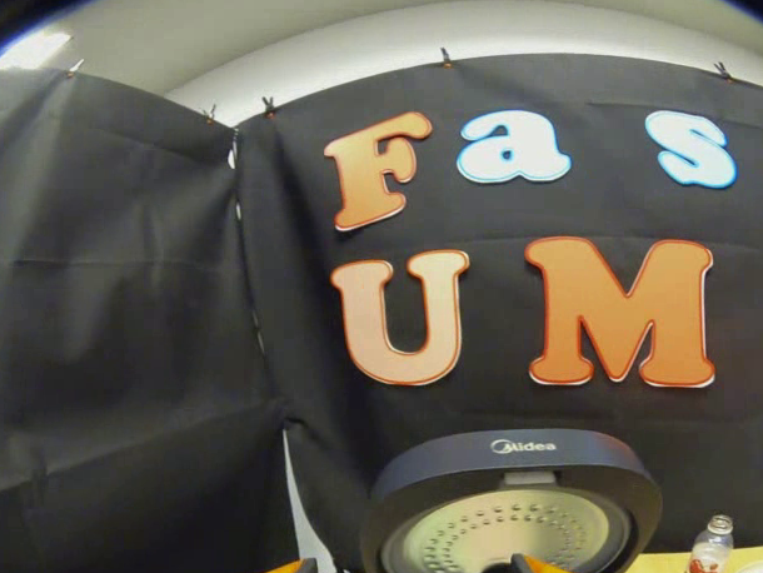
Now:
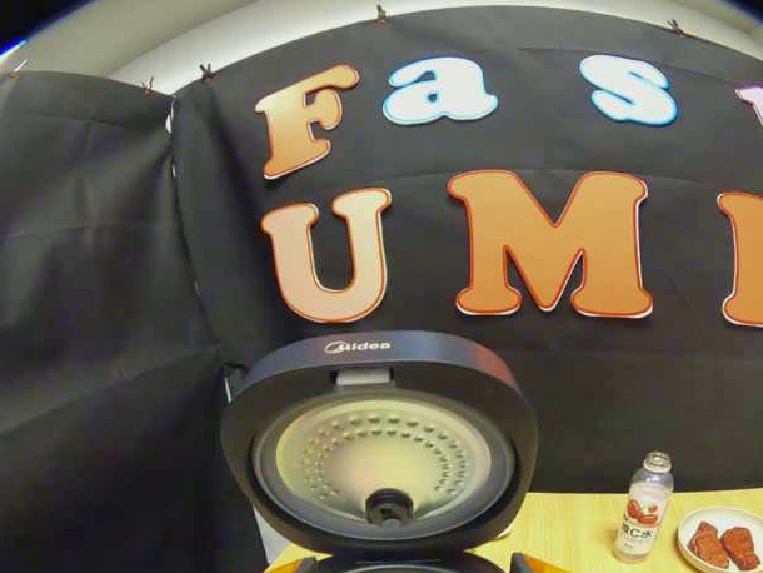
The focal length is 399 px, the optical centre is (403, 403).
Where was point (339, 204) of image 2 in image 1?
[415, 264]
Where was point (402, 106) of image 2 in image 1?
[476, 163]
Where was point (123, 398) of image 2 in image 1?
[185, 445]
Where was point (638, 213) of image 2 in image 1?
[704, 282]
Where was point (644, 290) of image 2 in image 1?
[707, 360]
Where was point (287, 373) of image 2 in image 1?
[459, 473]
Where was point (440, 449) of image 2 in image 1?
[567, 531]
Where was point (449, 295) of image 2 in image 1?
[523, 364]
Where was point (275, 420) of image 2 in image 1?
[427, 510]
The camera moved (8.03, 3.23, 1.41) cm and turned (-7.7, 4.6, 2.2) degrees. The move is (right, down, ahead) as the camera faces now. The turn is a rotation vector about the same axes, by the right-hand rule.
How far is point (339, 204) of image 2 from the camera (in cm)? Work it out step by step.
Same point in image 1: (415, 264)
Lens distortion: too large to triangulate
Depth: about 72.2 cm
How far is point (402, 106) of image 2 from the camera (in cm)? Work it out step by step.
Same point in image 1: (476, 163)
Lens distortion: too large to triangulate
Depth: about 60.2 cm
